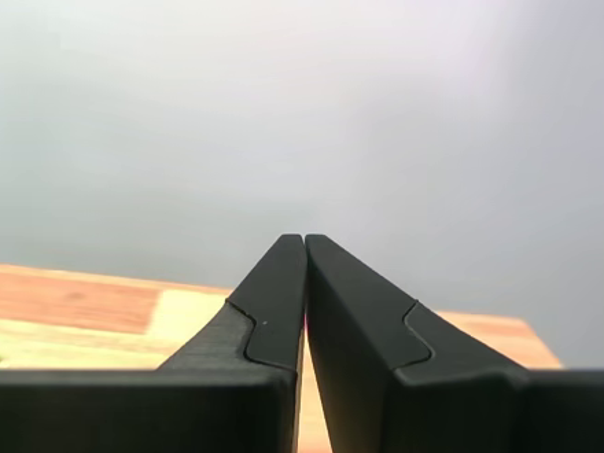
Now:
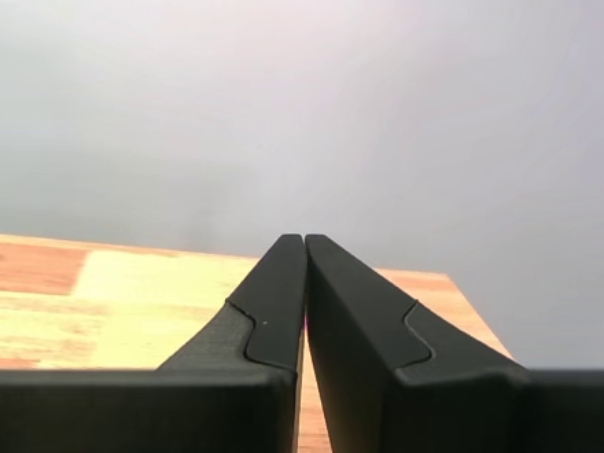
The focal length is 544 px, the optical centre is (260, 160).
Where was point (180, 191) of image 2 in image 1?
[242, 229]
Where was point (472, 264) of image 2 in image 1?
[545, 306]
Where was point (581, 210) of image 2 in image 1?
out of view
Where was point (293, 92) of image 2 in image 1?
[353, 130]
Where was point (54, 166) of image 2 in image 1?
[121, 204]
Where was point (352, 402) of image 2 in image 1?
on the gripper
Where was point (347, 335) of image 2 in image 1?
on the gripper
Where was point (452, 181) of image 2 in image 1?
[520, 219]
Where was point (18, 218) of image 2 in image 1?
[87, 255]
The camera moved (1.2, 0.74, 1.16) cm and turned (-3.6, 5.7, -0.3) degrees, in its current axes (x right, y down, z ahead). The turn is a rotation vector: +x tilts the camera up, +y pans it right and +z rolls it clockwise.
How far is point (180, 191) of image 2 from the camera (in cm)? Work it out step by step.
In image 1: (242, 229)
Lens distortion: small
Corrected for the turn = (242, 229) rotated by (3.6, -5.7, 0.3) degrees = (187, 195)
Disparity in x = 187 − 180 = 7 px, too small to triangulate
Estimated depth ≈ 106.3 cm
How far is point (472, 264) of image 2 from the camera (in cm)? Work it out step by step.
In image 1: (545, 306)
Lens distortion: small
Corrected for the turn = (545, 306) rotated by (3.6, -5.7, 0.3) degrees = (475, 266)
Disparity in x = 475 − 472 = 3 px, too small to triangulate
Estimated depth ≈ 116.1 cm
